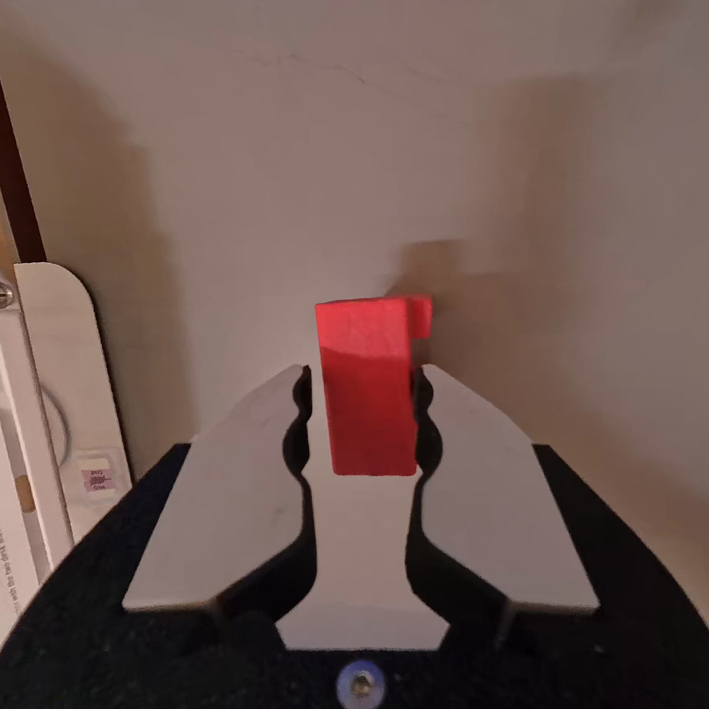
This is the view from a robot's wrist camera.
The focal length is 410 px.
### Which has the larger depth value, the spot at (47, 191) or the spot at (399, 460)?
The spot at (47, 191).

### Which object lies further away from the lens, the spot at (144, 430) or the spot at (305, 521)?
The spot at (144, 430).

### How far back from the lens is the spot at (296, 41)?
Around 9.4 inches.

### If I'm looking through this camera, how far away is the spot at (666, 35)?
Around 8.2 inches.

### From the camera, how far is the spot at (517, 381)?
Around 9.6 inches.

